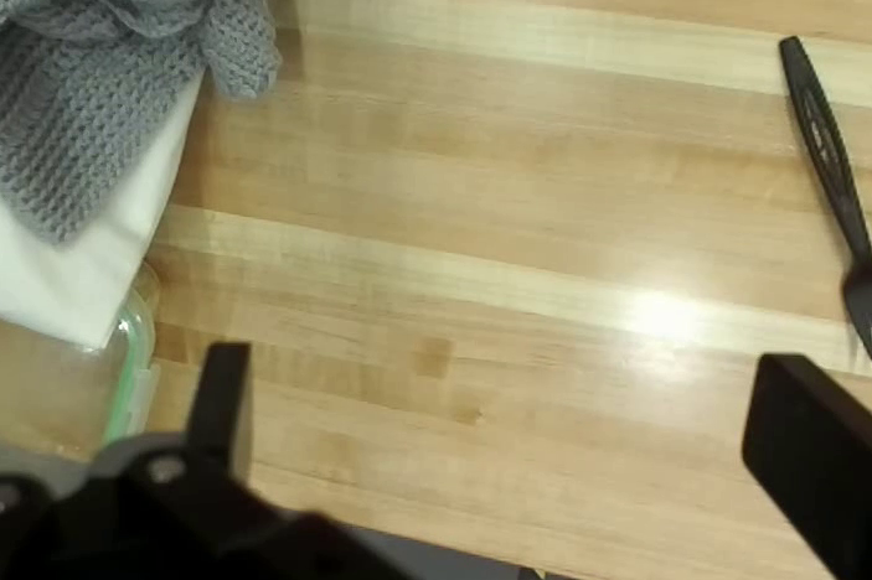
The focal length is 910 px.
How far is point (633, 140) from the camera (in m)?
0.434
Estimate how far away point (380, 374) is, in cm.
52.9
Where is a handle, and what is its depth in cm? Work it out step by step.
Location: (809, 101)
Opposite edges: (785, 38), (866, 259)
Size in pixels = √((866 - 785)² + (259 - 38)²) = 235 px
Real size ≈ 11.1 cm
Depth = focal length · real size / size in pixels = 910 · 11.1 / 235 = 43.0 cm
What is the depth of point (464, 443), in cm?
53.4
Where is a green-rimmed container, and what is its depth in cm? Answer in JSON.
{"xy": [4, 398], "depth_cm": 53.2}
